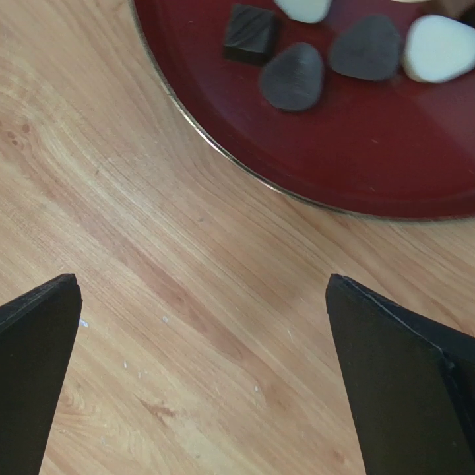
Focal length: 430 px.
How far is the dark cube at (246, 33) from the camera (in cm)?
22.8
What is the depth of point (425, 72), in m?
0.209
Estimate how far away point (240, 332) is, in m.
0.255
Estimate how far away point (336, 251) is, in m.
0.243
